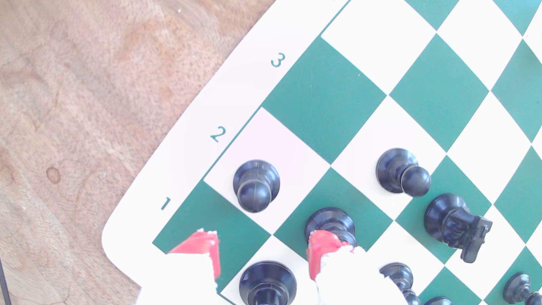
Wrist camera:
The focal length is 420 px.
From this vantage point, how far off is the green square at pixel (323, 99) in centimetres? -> about 16 centimeters
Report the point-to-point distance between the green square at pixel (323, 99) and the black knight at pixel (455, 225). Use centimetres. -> about 8 centimeters
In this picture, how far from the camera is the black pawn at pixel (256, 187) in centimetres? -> about 14 centimeters
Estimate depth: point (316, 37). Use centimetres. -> about 16 centimeters
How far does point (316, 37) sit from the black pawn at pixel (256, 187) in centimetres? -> about 7 centimeters
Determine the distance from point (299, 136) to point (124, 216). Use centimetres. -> about 8 centimeters
